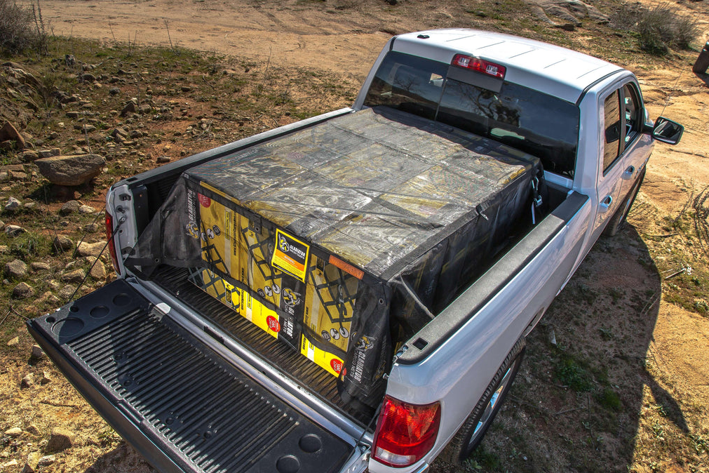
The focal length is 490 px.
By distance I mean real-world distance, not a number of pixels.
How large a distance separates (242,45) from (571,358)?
35.5 ft

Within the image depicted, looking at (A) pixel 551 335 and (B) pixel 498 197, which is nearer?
(B) pixel 498 197

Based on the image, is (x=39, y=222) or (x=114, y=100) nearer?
(x=39, y=222)

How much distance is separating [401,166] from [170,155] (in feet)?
15.4

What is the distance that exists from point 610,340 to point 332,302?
3429 millimetres

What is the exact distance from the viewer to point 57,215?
18.3 ft

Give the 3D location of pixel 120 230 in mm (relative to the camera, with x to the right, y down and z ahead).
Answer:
(-1561, -40, 3249)

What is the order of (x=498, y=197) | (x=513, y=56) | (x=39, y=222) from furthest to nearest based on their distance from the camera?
(x=39, y=222)
(x=513, y=56)
(x=498, y=197)

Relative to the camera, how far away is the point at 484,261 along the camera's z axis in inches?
138

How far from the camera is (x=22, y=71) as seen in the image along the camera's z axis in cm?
820

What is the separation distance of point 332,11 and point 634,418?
15.0m

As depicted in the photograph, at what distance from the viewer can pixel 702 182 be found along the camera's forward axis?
784 cm

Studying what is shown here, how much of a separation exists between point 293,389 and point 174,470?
27.1 inches

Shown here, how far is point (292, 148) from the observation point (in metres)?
3.53

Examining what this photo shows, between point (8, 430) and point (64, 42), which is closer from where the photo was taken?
point (8, 430)

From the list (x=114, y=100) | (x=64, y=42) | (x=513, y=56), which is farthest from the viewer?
(x=64, y=42)

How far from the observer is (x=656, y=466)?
12.1 ft

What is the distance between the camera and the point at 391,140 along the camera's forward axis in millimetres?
3864

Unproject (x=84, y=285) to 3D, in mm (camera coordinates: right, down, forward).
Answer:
(-2581, 466, 4645)

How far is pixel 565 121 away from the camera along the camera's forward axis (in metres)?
3.90

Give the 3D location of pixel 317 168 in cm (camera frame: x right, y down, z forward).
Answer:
(-25, -46, 329)

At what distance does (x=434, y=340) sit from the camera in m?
2.23

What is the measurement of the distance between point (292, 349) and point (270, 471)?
2.48 ft
